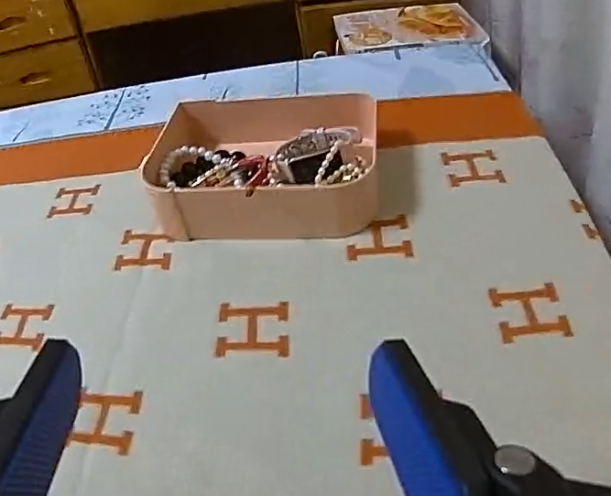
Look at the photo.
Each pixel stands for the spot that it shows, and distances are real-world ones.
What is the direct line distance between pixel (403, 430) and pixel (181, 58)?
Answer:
Approx. 129.8 cm
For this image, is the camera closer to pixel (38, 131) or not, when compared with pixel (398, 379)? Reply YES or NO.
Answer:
NO
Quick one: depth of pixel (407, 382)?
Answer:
Approx. 10.7 cm
